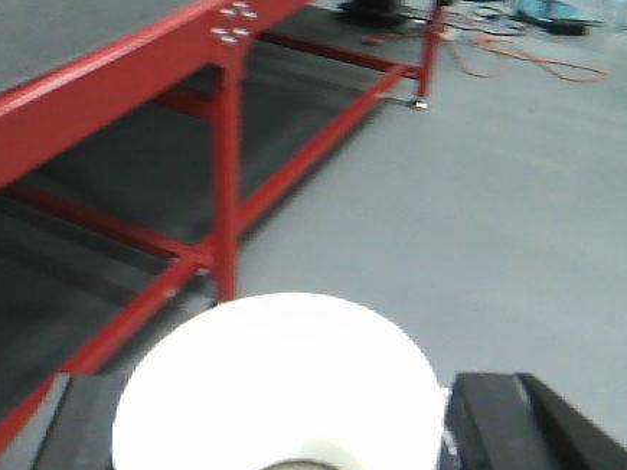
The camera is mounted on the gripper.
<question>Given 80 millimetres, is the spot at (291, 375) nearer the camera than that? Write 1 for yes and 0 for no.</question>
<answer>0</answer>
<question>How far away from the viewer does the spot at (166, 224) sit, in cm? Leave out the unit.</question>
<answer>199.4</answer>
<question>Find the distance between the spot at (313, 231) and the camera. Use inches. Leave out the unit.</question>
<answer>78.9</answer>
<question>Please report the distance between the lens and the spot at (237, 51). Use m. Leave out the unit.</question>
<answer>1.273</answer>
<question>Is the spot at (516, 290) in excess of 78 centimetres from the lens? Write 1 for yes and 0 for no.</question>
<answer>1</answer>
